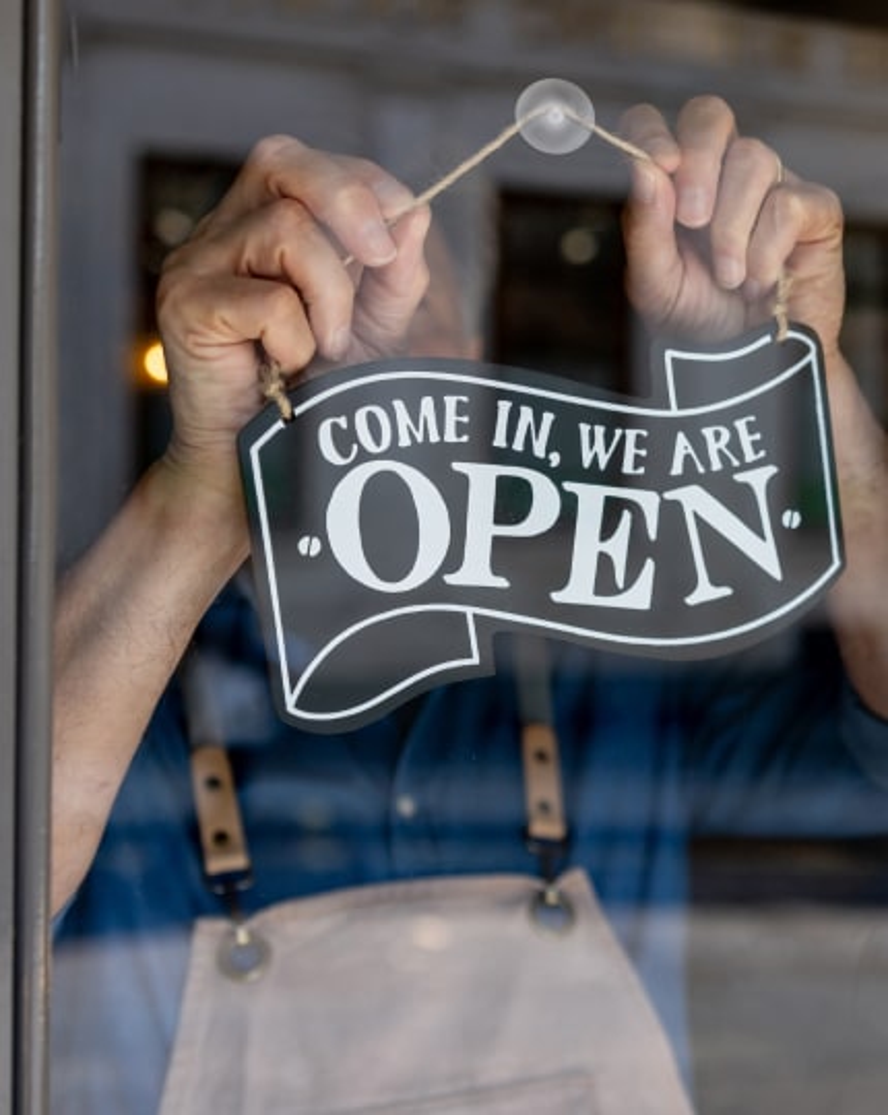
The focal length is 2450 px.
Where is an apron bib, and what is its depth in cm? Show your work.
Location: (414, 979)
Opposite edges: (191, 954), (649, 1004)
Apparent size = sqrt((649 - 191)**2 + (1004 - 954)**2) = 461 px
Real size ~ 26.5 cm
Depth = focal length * real size / apparent size = 2450 * 26.5 / 461 = 140.8 cm
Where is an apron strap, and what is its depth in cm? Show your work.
Location: (217, 820)
Opposite edges: (193, 647), (246, 977)
Apparent size = sqrt((246 - 193)**2 + (977 - 647)**2) = 334 px
Real size ~ 18.8 cm
Depth = focal length * real size / apparent size = 2450 * 18.8 / 334 = 137.9 cm
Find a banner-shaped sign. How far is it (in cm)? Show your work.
Location: (531, 517)
Opposite edges: (255, 562), (829, 467)
Apparent size = sqrt((829 - 255)**2 + (562 - 467)**2) = 582 px
Real size ~ 28.9 cm
Depth = focal length * real size / apparent size = 2450 * 28.9 / 582 = 121.7 cm
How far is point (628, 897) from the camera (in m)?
1.514
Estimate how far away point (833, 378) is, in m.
1.293
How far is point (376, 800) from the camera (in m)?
1.399
